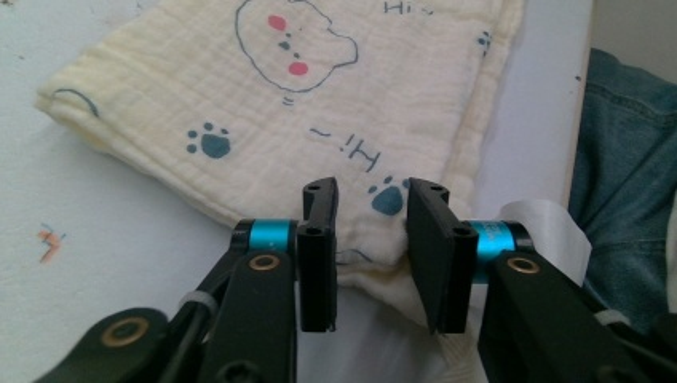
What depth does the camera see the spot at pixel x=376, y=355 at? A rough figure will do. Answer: 10 cm
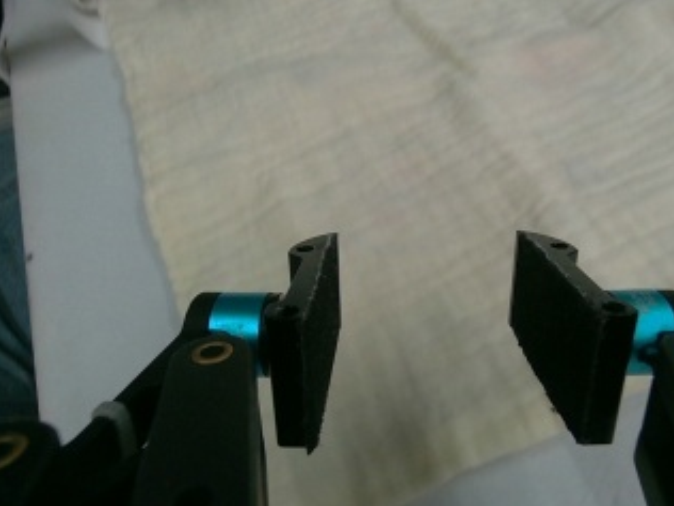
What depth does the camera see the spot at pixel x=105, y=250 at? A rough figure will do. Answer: 17 cm
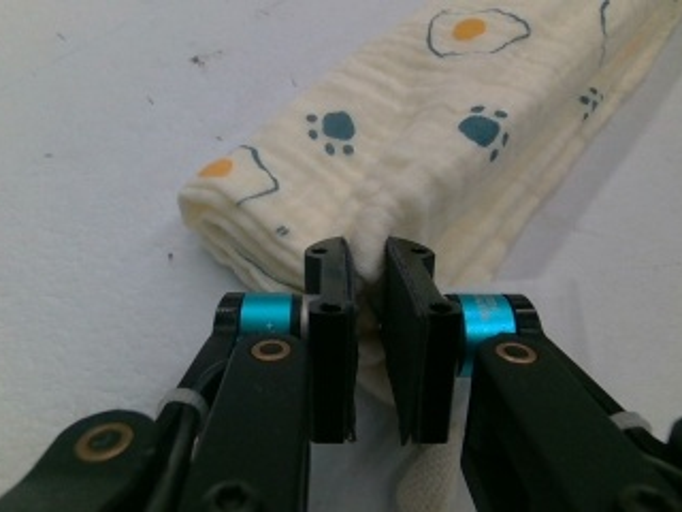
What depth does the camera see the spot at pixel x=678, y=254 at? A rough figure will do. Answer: 14 cm
